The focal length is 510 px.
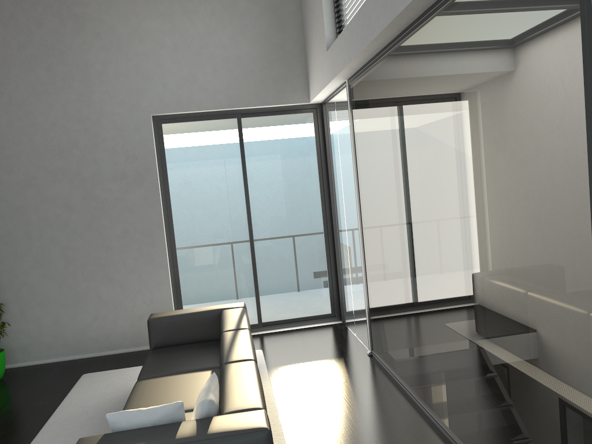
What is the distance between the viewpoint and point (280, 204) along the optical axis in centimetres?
626

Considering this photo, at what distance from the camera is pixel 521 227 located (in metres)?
2.27

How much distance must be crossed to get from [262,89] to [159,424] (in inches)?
171

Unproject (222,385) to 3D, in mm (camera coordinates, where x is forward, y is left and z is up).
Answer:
(2924, 417, -935)

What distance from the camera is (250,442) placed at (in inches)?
92.1

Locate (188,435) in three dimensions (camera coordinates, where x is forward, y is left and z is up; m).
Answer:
(2.36, 0.50, -0.98)

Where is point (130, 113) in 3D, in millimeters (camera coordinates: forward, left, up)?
(5827, 1876, 1239)

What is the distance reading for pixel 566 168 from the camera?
194 centimetres

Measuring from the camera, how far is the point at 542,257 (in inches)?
84.3

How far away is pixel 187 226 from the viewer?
6094 mm

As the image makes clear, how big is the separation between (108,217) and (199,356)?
235 centimetres

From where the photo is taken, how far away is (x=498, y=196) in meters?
2.43

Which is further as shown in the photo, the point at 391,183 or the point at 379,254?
the point at 379,254

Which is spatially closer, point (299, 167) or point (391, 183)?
point (391, 183)

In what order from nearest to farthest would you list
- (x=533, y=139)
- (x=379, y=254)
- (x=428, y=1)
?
1. (x=533, y=139)
2. (x=428, y=1)
3. (x=379, y=254)

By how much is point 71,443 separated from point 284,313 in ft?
9.88

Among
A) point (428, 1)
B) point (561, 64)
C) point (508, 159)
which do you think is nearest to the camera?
point (561, 64)

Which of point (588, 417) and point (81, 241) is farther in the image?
point (81, 241)

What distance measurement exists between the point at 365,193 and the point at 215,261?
2292mm

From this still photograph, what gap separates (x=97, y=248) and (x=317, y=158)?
9.14 feet

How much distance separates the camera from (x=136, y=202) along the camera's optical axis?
5898 millimetres

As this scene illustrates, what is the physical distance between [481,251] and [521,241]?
38 centimetres

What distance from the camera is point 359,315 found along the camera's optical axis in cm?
545
